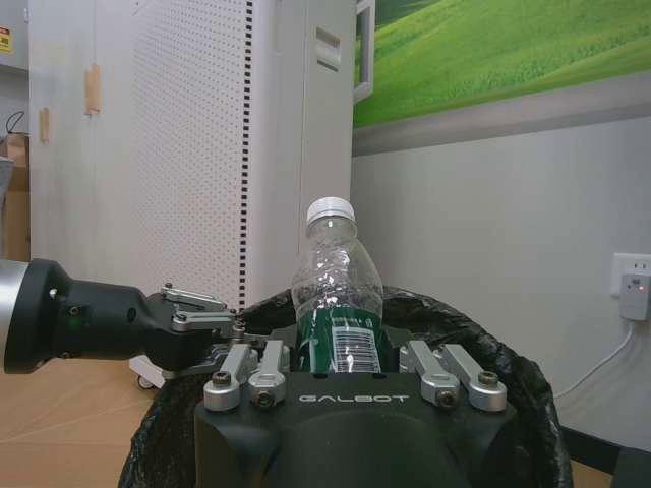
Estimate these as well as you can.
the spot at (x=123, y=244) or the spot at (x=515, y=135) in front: The spot at (x=515, y=135).
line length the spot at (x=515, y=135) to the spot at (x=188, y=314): 0.883 meters.
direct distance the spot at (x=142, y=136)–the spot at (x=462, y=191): 0.843 meters.
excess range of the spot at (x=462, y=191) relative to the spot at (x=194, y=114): 0.147 meters.
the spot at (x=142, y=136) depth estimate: 1.050 meters.
